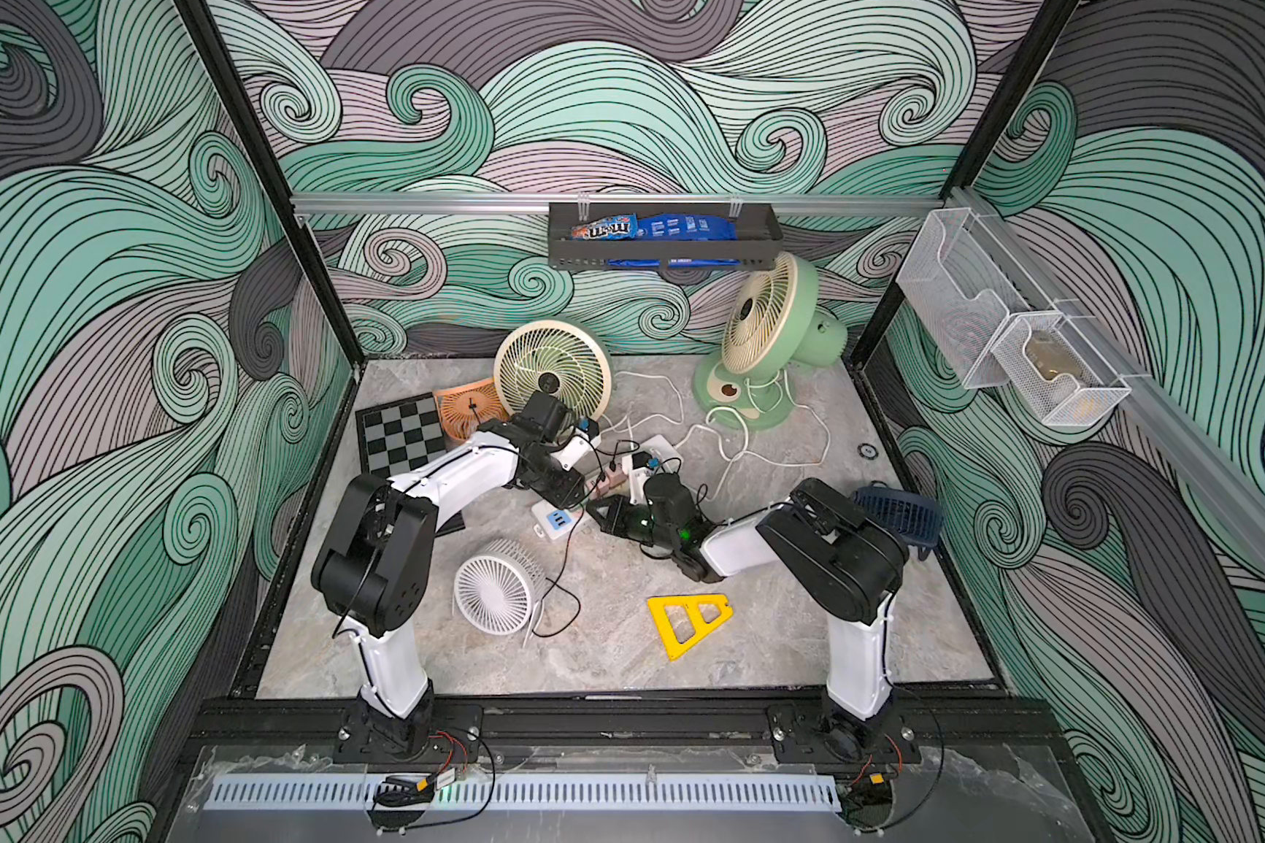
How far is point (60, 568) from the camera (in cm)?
57.3
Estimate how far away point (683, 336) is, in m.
1.237
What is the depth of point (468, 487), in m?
0.591
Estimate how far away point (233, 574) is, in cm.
85.2
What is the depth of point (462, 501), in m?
0.587
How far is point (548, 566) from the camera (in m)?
0.914
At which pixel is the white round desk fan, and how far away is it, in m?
(496, 592), 0.787 m
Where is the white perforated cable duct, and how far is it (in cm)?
(222, 791), 71.2 cm
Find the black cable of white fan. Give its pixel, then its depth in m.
(558, 583), 0.892 m
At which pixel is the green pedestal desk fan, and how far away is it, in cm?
(774, 330), 88.2 cm
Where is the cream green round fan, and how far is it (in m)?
(540, 359), 1.001 m
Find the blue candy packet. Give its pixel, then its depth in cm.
(664, 225), 93.2 cm
